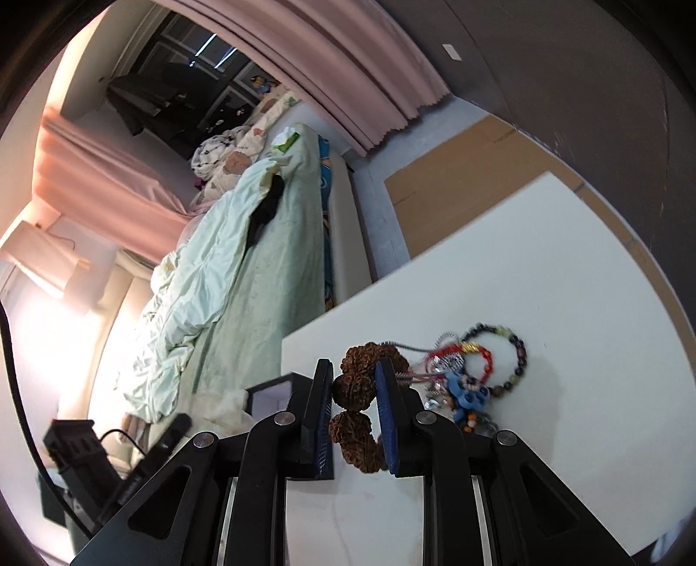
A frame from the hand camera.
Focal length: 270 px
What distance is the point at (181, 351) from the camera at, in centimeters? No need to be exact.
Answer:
Approx. 78 cm.
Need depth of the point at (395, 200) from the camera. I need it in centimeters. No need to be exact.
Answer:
Approx. 111 cm.
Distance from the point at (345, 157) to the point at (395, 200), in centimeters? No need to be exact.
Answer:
Approx. 61 cm.
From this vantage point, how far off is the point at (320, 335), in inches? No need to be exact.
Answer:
Approx. 14 in.
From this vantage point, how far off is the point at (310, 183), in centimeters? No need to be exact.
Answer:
Approx. 84 cm.
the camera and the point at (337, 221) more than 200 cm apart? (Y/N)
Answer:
N.
